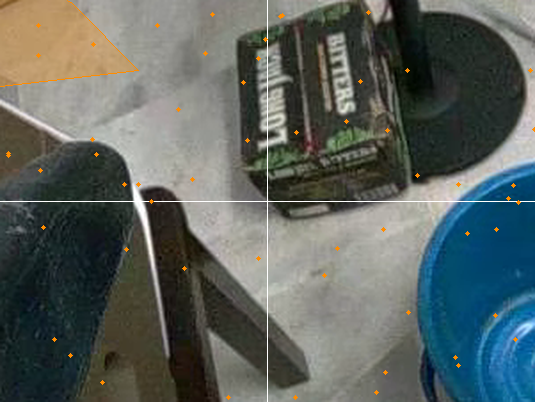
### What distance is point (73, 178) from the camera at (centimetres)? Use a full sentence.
The distance from the camera to point (73, 178) is 8.5 cm.

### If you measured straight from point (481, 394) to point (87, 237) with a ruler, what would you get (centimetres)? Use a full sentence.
In the real scene, point (481, 394) and point (87, 237) are separated by 73.9 cm, point to point.

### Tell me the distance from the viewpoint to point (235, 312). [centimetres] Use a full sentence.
The scene depth at point (235, 312) is 69.9 cm.

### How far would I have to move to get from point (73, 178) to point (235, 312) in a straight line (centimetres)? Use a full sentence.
A string stretched from point (73, 178) to point (235, 312) would measure 62.3 cm.

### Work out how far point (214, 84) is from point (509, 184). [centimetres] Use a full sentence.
The straight-line distance between point (214, 84) and point (509, 184) is 57.2 cm.

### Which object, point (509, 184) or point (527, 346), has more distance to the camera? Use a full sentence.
Between point (509, 184) and point (527, 346), the greater distance from the camera belongs to point (527, 346).

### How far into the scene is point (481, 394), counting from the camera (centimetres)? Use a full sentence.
Point (481, 394) lies at roughly 75.7 cm from the camera.

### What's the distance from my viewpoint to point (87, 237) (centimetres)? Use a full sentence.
Point (87, 237) is at a depth of 8.7 cm.

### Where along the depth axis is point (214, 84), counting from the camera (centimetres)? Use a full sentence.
As far as I can tell, point (214, 84) is 113.5 cm from the camera.

